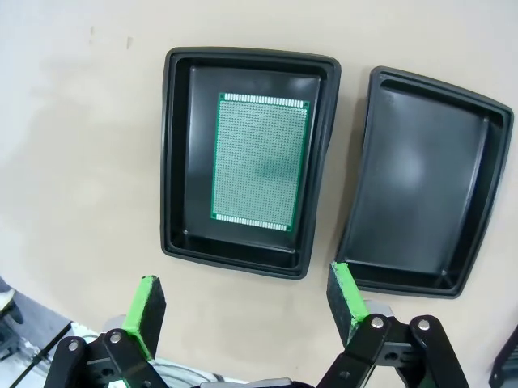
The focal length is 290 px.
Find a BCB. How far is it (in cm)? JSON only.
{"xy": [261, 160], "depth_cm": 25.7}
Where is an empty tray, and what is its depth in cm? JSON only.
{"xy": [421, 179], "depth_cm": 23.6}
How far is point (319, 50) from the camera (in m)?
0.221
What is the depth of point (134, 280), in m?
0.327
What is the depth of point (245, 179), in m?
0.264
